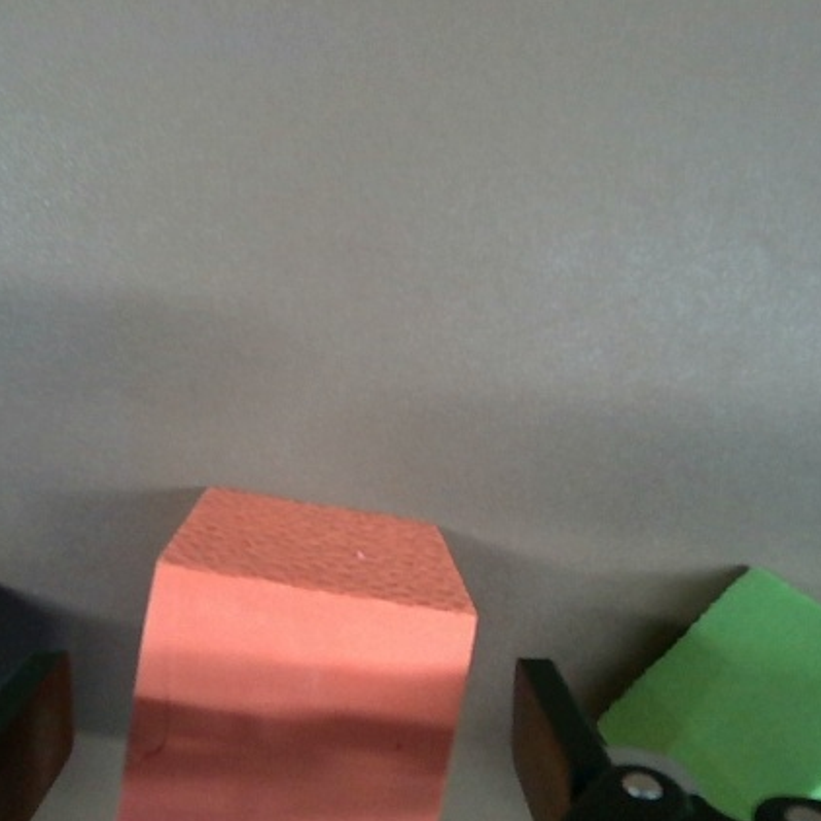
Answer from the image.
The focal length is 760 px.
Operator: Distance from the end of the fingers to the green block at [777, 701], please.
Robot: 10.5 cm
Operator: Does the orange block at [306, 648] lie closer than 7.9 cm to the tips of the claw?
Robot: yes
